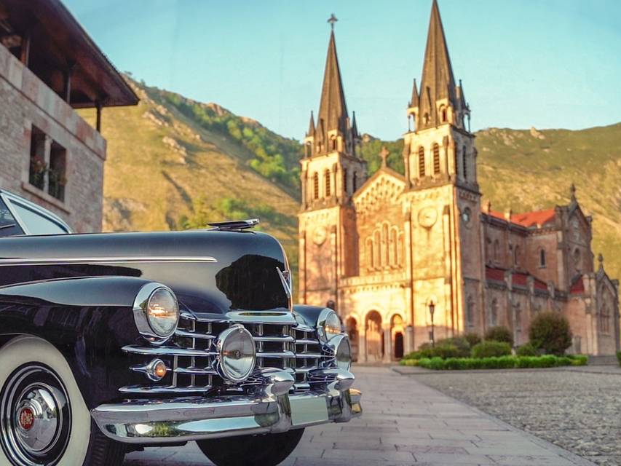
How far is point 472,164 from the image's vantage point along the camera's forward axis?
53.5m

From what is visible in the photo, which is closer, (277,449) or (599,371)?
(277,449)

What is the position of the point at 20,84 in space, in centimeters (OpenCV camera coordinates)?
(-661, -339, 1544)

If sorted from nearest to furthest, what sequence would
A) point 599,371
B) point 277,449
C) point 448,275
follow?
point 277,449 → point 599,371 → point 448,275

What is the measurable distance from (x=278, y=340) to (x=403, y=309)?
156ft

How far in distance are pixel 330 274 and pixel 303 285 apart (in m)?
2.86

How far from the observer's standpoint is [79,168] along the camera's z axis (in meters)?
18.8

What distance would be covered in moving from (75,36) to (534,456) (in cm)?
1546

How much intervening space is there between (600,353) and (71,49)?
2119 inches

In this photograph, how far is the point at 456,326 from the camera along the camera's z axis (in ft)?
156

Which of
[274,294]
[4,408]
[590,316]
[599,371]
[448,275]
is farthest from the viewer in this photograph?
[590,316]

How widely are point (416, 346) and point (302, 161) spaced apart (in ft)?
64.7

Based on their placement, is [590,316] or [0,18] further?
[590,316]

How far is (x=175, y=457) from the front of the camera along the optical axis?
18.3ft

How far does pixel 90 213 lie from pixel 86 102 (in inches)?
197

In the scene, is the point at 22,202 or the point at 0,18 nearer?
the point at 22,202

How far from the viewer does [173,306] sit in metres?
3.55

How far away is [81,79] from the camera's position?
819 inches

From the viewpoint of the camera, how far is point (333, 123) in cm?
5969

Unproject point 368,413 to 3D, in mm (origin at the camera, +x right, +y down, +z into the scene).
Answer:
(825, 2585, 9800)

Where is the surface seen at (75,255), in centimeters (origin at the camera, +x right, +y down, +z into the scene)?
(-140, 13, 404)

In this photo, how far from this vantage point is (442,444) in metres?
6.57

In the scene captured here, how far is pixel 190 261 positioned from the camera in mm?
4109
